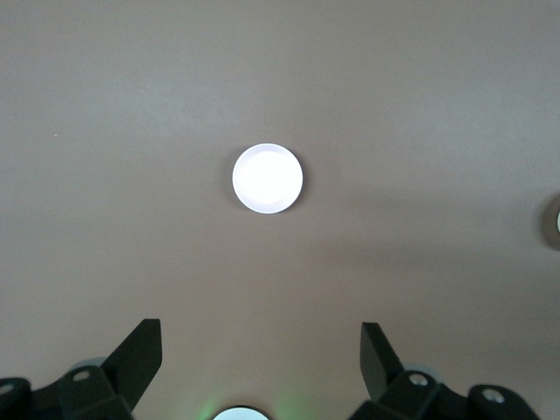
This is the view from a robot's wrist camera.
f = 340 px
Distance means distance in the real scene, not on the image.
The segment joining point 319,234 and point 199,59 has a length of 38.1 centimetres.
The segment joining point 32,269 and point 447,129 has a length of 83.3 centimetres.
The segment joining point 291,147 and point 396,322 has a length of 40.0 centimetres.
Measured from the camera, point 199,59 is 59.3 centimetres away.
